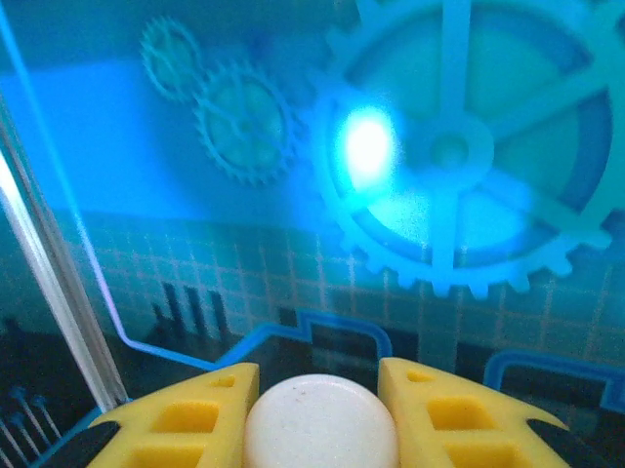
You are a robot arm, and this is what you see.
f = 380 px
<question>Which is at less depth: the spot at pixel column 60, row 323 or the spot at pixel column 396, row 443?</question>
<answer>the spot at pixel column 396, row 443</answer>
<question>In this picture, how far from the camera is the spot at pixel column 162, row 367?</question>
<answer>65.9 centimeters</answer>
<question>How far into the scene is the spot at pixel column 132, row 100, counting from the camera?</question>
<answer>44.0 centimeters</answer>
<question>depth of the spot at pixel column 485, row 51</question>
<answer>28.3 centimeters</answer>
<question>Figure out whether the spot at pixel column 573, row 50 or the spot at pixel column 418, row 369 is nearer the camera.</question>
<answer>the spot at pixel column 418, row 369</answer>
